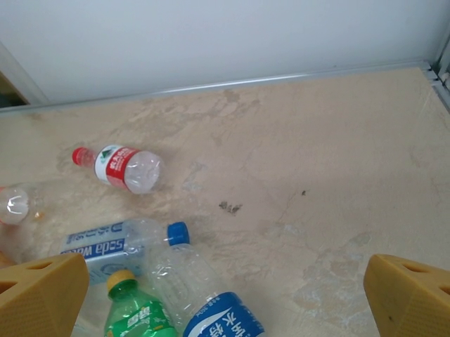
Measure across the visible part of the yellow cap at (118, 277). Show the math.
Real span ≈ 2.7 cm
Edge pixels: (107, 284), (130, 272)
Span in the image = √((130 - 107)² + (284 - 272)²) = 26 px
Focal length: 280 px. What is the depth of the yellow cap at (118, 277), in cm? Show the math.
Distance = focal length · real span / span in the image = 280 · 2.7 / 26 = 29.1 cm
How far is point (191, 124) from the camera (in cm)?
49.9
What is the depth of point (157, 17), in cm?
54.5
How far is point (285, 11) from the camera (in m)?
0.51
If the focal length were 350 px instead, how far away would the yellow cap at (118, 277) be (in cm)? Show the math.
Distance = focal length · real span / span in the image = 350 · 2.7 / 26 = 36.3 cm
